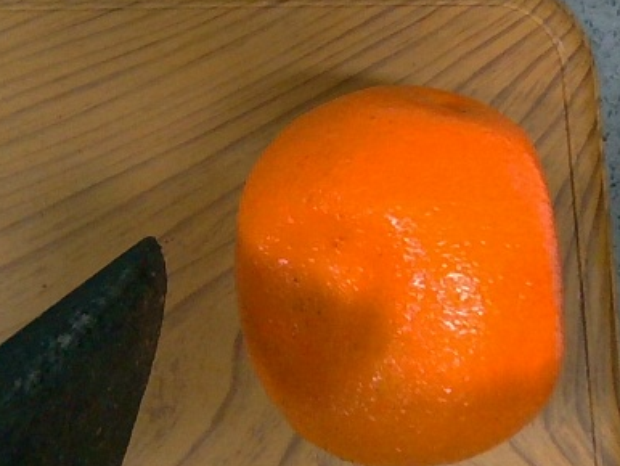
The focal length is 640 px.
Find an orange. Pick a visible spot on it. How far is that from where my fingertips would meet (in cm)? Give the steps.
Where the fingertips would meet: at (433, 264), depth ≈ 10.2 cm
Orange: at (399, 282), depth ≈ 9.8 cm
Forward = object depth - fingertip depth = 9.8 - 10.2 = -0.4 cm
Right of the fingertips ≈ -0.6 cm
Down from the fingertips ≈ 0.2 cm
Distance = √(forward² + right² + down²) = √((-0.4)² + (-0.6)² + 0.2²) = 0.7 cm
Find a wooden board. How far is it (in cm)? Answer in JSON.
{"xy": [53, 118], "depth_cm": 15.7}
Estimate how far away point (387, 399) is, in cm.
9.7
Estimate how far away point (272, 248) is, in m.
0.106
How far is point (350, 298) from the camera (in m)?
0.101
